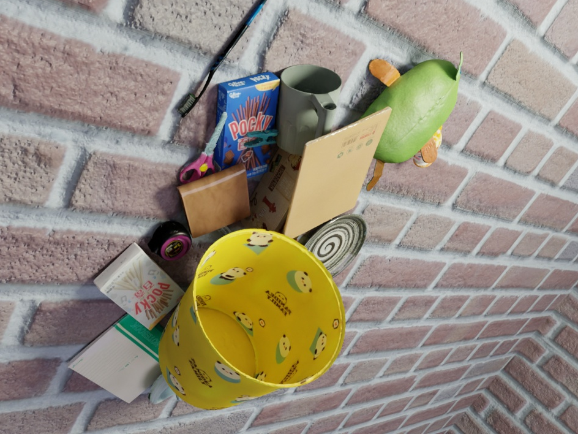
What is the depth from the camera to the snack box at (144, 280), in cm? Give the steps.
Edges: (112, 261), (165, 315)
Actual size parallel to the image plane ≈ 11.8 cm
Apparent size = √((165 − 112)² + (315 − 261)²) = 76 px
Focal length ≈ 560 px
Distance = focal length × actual size / apparent size = 560 × 11.8 / 76 = 86.9 cm
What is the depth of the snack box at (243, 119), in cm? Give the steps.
Edges: (257, 73), (249, 178)
Actual size parallel to the image plane ≈ 14.9 cm
Apparent size = √((257 − 249)² + (178 − 73)²) = 105 px
Distance = focal length × actual size / apparent size = 560 × 14.9 / 105 = 79.5 cm
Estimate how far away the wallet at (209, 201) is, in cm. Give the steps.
Edges: (184, 213), (248, 189)
Actual size parallel to the image plane ≈ 10.0 cm
Apparent size = √((248 − 184)² + (213 − 189)²) = 68 px
Distance = focal length × actual size / apparent size = 560 × 10.0 / 68 = 82.4 cm
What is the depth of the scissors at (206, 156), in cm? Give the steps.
Edges: (227, 113), (178, 180)
Actual size parallel to the image plane ≈ 11.4 cm
Apparent size = √((227 − 178)² + (180 − 113)²) = 83 px
Distance = focal length × actual size / apparent size = 560 × 11.4 / 83 = 76.9 cm
